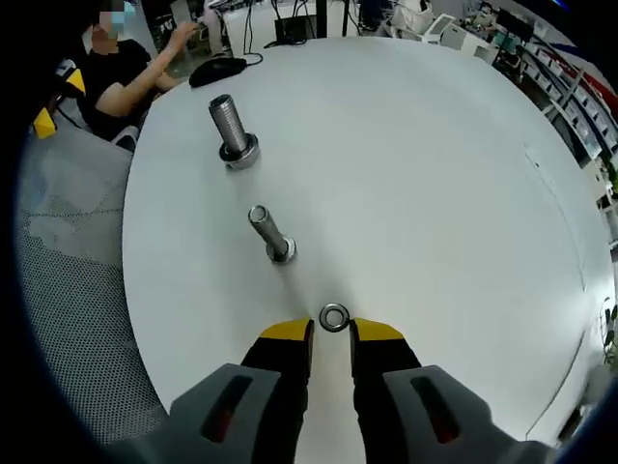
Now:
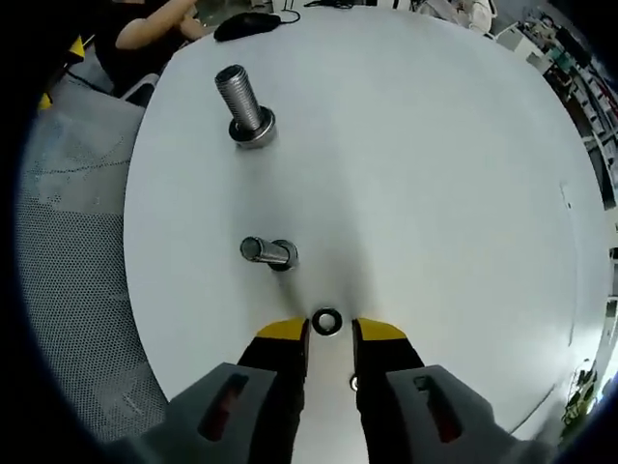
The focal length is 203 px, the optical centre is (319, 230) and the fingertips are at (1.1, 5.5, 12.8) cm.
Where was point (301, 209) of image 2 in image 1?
[292, 212]
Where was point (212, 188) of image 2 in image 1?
[208, 206]
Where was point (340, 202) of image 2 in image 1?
[325, 202]
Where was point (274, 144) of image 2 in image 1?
[259, 163]
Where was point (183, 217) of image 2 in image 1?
[182, 233]
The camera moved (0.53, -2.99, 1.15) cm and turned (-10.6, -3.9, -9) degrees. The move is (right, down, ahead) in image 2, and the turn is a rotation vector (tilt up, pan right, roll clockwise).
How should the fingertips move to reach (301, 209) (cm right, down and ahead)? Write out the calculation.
In image 1: (292, 212)
Lens distortion: small
Corrected for the turn = (292, 212) rotated by (10.6, 3.9, 9) degrees = (311, 170)
Shift in y = 170 - 209 = -39 px
Pixels from centre = 170 - 230 = -60 px
Depth = (focal length * move down - pixels from centre * move ahead) / shift = (203 * (-2.99) - (-60) * 1.15) / (-39) = (-606.97 - (-69)) / (-39) = -537.97 / (-39) = 13.8 cm
Right of the camera = (x - centre x) * depth / focal length = (301 - 319) * 13.8 / 203 = -1.2 cm
Down from the camera = (y - centre y) * depth / focal length = (209 - 230) * 13.8 / 203 = -1.4 cm
From the fingertips = (right, down, depth) - fingertips = (-1.2, -1.4, 13.8) - (1.1, 5.5, 12.8) = (-2.3, -6.9, 1.0) cm
Between the fingers? no
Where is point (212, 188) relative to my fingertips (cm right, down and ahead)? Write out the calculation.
In image 1: (208, 206)
Lens distortion: large, but it has little effect on this depth
Corrected for the turn = (208, 206) rotated by (10.6, 3.9, 9) degrees = (229, 152)
Shift in y = 152 - 188 = -36 px
Pixels from centre = 152 - 230 = -78 px
Depth = (focal length * move down - pixels from centre * move ahead) / shift = (203 * (-2.99) - (-78) * 1.15) / (-36) = (-606.97 - (-89.7)) / (-36) = -517.27 / (-36) = 14.4 cm
Right of the camera ≈ -8.5 cm
Down from the camera ≈ -3.3 cm
From the fingertips = (right, down, depth) - fingertips = (-8.5, -3.3, 14.4) - (1.1, 5.5, 12.8) = (-9.6, -8.8, 1.6) cm
Between the fingers? no
